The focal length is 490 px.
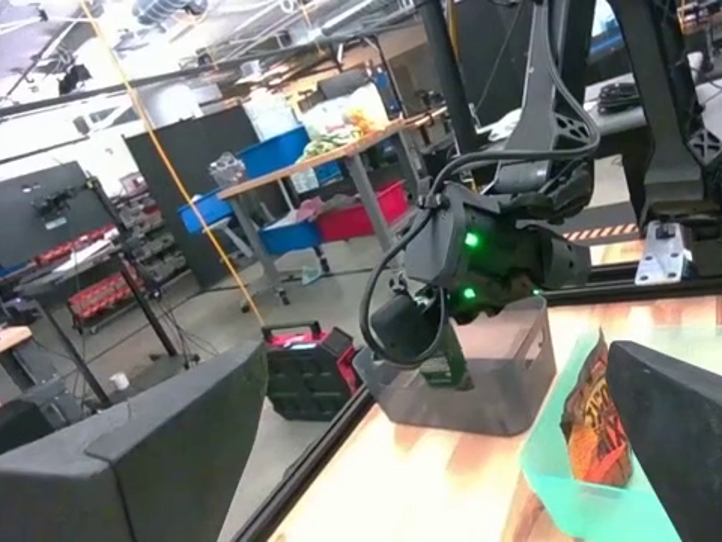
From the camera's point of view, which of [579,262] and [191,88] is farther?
[191,88]

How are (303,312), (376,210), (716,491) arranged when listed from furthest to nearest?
1. (303,312)
2. (376,210)
3. (716,491)

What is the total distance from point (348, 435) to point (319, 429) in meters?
1.698

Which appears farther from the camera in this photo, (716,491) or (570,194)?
(570,194)

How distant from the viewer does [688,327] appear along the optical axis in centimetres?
48.9

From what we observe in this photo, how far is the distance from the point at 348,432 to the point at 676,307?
0.402 metres

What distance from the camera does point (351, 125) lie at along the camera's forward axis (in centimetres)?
317.3

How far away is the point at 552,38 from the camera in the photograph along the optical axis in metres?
0.386

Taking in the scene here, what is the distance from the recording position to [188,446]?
3.01 inches

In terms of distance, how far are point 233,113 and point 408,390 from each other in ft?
15.502

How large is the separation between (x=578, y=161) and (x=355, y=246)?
4.178 metres

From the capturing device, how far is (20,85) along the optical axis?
4.721 metres

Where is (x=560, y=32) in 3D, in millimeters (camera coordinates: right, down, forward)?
(160, -191, 379)

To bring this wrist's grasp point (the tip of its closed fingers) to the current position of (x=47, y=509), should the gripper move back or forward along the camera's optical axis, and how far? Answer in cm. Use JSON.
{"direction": "back", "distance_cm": 5.7}

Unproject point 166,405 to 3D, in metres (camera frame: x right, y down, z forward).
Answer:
(-0.030, 0.021, 0.076)

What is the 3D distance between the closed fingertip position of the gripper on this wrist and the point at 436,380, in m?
0.398

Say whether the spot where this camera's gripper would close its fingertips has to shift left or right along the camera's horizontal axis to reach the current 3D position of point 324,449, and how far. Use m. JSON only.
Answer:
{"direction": "left", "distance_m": 0.058}

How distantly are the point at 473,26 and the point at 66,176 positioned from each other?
2569mm

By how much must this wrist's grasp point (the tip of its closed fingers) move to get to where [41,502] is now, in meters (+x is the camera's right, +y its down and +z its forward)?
(-0.050, 0.003, -0.058)

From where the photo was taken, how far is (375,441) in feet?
1.755

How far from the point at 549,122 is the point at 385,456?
0.360 meters

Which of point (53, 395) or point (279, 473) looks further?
point (53, 395)

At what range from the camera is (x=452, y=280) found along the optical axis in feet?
1.141

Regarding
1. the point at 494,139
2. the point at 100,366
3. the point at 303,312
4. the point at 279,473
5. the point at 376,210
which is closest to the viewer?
the point at 494,139

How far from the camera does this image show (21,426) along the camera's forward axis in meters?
2.146

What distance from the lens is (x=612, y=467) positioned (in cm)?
34.6

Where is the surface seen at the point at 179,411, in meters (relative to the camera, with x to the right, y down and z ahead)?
(-0.027, 0.021, 0.075)
